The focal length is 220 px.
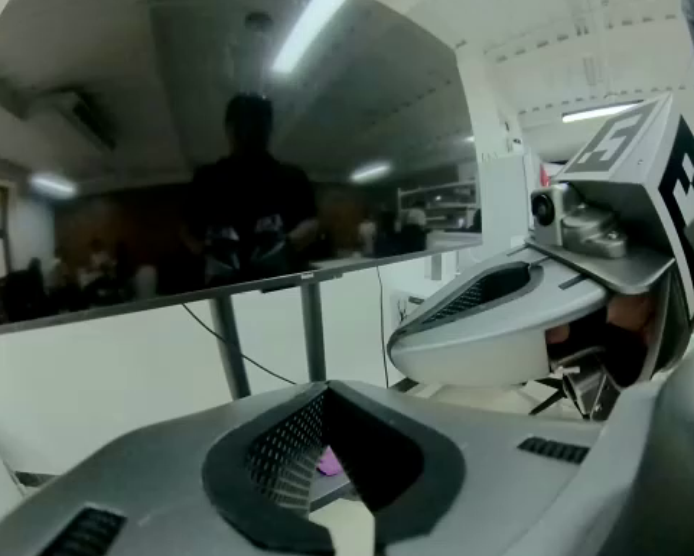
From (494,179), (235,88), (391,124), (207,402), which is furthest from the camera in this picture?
(494,179)

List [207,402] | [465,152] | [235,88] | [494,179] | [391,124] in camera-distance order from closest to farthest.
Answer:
[235,88] → [391,124] → [465,152] → [207,402] → [494,179]

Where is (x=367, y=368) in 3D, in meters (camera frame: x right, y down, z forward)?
(0.113, 0.493, 1.136)

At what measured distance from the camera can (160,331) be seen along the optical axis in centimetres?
60.5

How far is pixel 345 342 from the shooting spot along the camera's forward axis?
1024 millimetres

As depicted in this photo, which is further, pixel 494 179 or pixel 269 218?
pixel 494 179

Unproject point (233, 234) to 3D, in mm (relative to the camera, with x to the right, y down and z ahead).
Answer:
(-155, -59, 270)

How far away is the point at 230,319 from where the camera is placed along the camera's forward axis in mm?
414

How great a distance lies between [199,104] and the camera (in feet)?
0.686

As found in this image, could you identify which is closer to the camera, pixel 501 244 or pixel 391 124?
pixel 391 124

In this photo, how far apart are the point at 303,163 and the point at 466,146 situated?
1.771 feet

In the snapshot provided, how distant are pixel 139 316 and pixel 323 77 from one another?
34.47 inches

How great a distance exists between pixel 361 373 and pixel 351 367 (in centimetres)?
8.9

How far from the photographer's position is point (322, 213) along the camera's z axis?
340 millimetres

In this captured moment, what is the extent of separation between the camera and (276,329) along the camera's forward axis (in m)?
0.843

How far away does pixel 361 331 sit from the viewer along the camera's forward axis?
3.518 feet

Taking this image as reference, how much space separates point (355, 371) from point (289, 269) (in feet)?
3.040

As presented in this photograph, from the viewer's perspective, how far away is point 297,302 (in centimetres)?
88.2

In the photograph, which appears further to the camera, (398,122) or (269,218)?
(398,122)

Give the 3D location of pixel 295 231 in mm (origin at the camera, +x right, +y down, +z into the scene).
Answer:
(-79, -70, 320)

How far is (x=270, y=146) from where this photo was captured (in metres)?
0.277

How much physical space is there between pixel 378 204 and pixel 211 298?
32.8cm

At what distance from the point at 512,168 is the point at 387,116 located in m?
1.222
